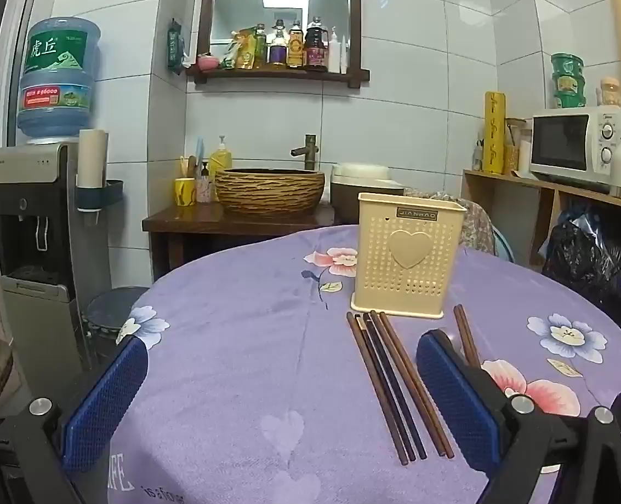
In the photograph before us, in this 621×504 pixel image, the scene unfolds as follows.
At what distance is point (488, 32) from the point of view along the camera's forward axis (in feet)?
4.147

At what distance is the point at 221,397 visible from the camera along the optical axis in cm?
27.0

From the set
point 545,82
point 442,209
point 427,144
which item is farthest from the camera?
point 427,144

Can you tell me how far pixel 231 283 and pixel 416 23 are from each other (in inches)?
58.05

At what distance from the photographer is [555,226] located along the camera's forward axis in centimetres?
82.5

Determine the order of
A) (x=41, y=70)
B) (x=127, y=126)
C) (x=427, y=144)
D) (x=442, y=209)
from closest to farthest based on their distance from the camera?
(x=442, y=209)
(x=41, y=70)
(x=127, y=126)
(x=427, y=144)

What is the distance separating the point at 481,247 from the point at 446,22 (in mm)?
1095

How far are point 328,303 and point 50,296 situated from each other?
0.848 metres

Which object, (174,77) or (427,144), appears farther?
(427,144)

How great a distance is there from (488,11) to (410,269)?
169.5 centimetres

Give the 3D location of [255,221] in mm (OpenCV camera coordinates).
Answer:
(-164, -90, 999)

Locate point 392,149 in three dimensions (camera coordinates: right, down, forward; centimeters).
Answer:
(36.8, -44.9, 141.6)

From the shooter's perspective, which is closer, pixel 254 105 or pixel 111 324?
pixel 111 324

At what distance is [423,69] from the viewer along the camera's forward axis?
1.318m

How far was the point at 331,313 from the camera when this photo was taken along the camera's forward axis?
44.6 cm

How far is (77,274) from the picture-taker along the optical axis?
0.825 m

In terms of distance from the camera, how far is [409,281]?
43.5 cm

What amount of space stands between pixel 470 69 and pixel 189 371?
1689 mm

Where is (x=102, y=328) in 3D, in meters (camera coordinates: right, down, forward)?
(-0.566, 0.219, 0.783)

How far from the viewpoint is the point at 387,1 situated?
1.211 m

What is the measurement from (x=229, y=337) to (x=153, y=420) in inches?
5.91

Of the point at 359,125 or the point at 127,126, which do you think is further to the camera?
the point at 359,125

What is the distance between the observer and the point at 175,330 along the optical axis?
1.199 feet
